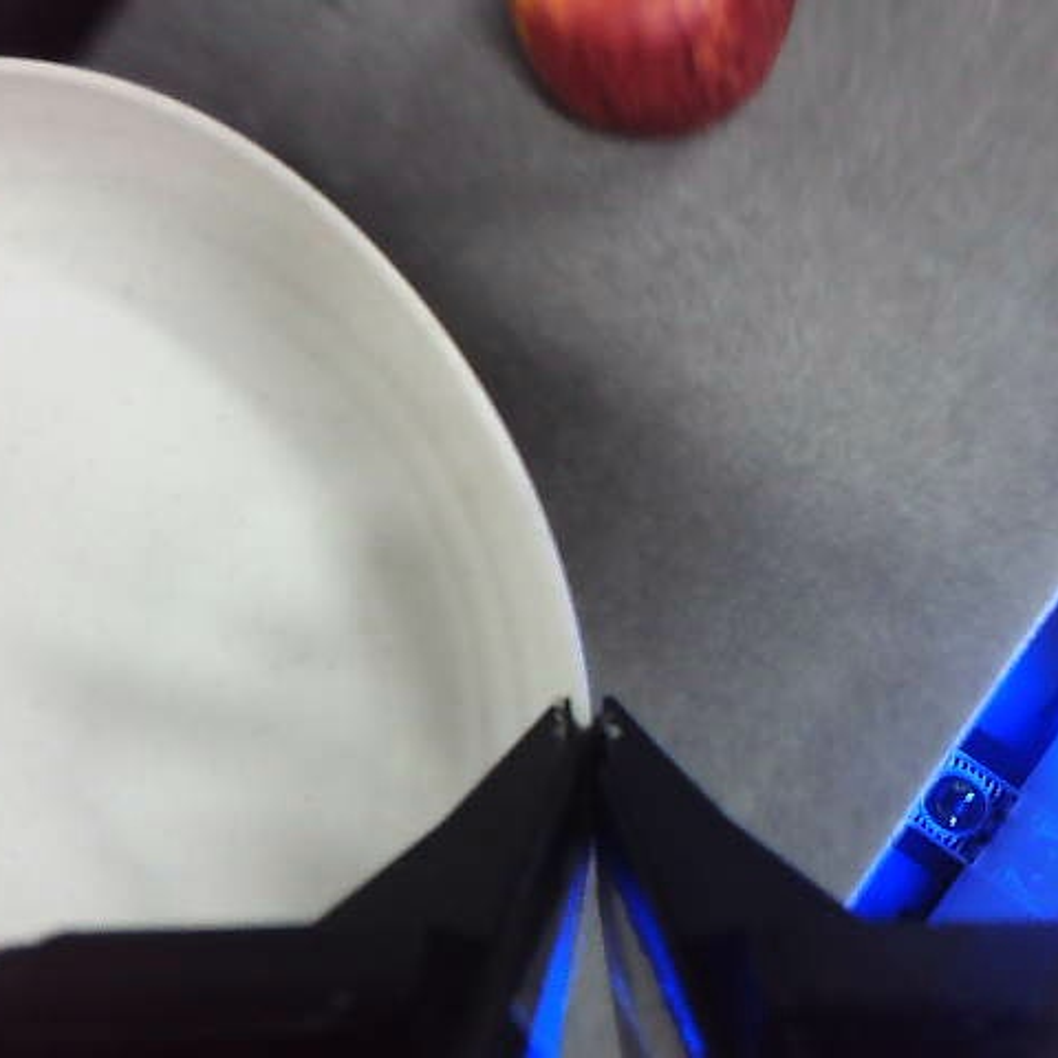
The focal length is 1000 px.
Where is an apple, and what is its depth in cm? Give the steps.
Position in the image: (653, 49)
Edge pixels: (530, 69), (770, 69)
Apparent size = 770 − 530 = 240 px
Physical size ≈ 5.9 cm
Distance = focal length × physical size ÷ apparent size = 1000 × 5.9 ÷ 240 = 24.6 cm
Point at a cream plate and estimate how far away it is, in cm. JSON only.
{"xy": [153, 508], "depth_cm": 16.2}
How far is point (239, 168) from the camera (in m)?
0.134
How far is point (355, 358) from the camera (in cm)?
14.4
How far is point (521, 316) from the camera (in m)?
0.267
